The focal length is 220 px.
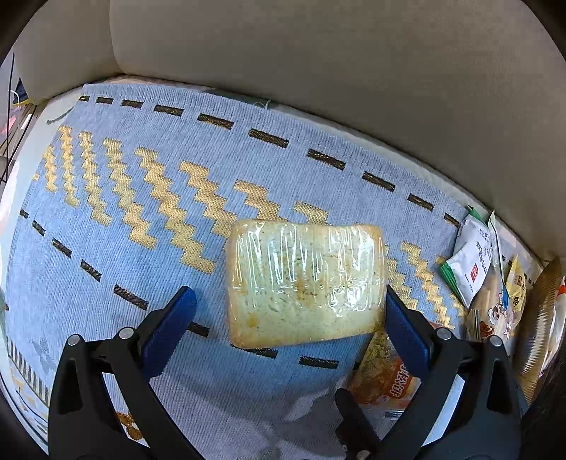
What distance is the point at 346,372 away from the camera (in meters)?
0.109

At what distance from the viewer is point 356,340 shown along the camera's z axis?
0.374 feet
